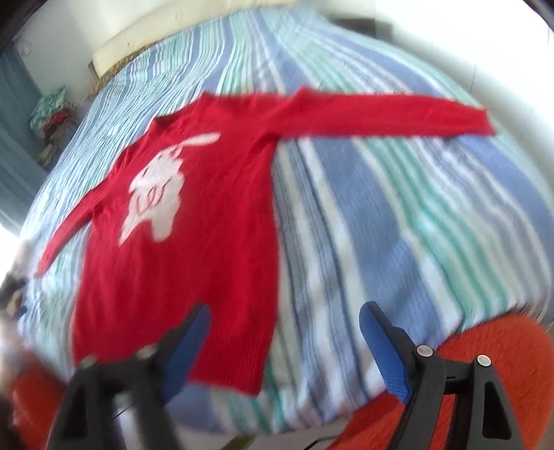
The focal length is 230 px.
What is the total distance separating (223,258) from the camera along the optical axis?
0.658 feet

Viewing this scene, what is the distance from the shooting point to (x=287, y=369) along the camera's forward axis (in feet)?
0.457

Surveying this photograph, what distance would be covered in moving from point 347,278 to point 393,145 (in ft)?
0.571

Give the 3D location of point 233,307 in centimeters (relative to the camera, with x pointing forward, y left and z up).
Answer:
(17.3, 3.5, -6.6)

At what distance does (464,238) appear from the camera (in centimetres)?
14.0

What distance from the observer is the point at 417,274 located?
0.146 meters

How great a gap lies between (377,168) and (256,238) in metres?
0.145

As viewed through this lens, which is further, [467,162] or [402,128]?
[402,128]

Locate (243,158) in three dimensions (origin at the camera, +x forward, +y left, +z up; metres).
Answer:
(0.269, 0.041, 0.081)

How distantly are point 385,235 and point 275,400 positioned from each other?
159 millimetres

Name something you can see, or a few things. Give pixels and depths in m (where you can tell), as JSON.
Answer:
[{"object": "small red sweater", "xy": [214, 219], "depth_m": 0.226}, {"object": "orange fluffy seat", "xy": [530, 372]}]

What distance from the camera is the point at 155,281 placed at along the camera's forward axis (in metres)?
0.203

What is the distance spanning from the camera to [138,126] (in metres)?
0.486

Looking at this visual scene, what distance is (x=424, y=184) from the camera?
0.652 ft

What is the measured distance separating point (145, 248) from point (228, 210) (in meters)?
0.107

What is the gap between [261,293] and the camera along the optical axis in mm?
175

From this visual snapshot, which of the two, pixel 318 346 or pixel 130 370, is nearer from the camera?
pixel 130 370

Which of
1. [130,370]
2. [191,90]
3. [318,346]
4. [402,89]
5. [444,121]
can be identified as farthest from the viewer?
[191,90]
